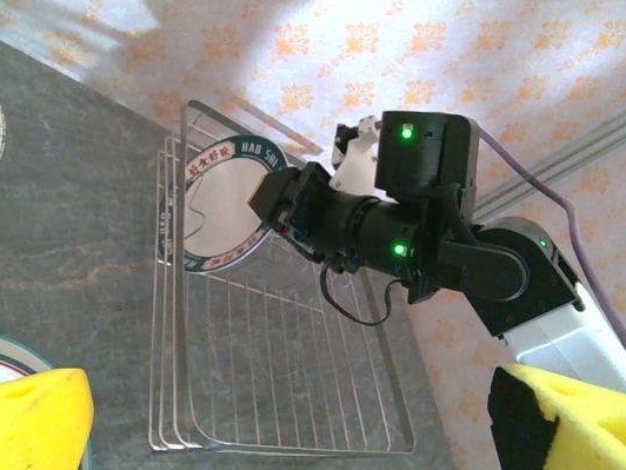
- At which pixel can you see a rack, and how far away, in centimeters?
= (278, 361), 60.5 centimetres
